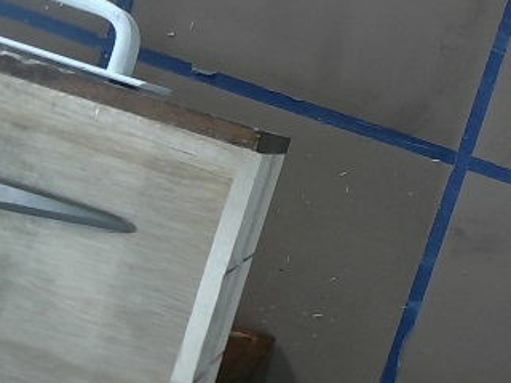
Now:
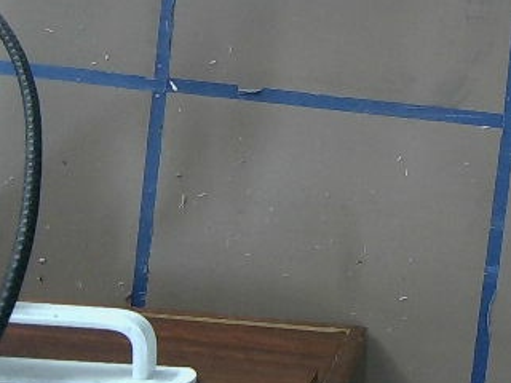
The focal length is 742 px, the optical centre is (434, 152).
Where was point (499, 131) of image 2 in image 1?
[449, 168]
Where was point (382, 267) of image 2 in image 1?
[303, 279]
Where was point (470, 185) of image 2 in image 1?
[409, 216]
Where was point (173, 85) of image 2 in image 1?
hidden
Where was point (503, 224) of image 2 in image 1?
[435, 261]
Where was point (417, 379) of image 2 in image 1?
out of view
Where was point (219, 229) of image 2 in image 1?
hidden
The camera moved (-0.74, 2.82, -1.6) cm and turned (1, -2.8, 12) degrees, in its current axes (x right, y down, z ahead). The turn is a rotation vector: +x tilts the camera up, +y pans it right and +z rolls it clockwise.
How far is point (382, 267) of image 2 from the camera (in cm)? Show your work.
In image 1: (303, 279)
Lens distortion: small
With the camera's turn undone = (303, 279) rotated by (-1, 2.8, -12) degrees = (370, 312)
Parallax in y = 312 - 267 = 45 px
Pixels from centre = 312 - 152 = 160 px
Depth = (focal length * move down - pixels from centre * move ahead) / parallax = (742 * 2.82 - 160 * (-1.6)) / 45 = (2092.44 - (-256)) / 45 = 2348.44 / 45 = 52.2 cm
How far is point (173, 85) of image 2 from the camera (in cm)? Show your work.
In image 1: hidden, so can't triangulate
Depth by eye ≈ 51.6 cm
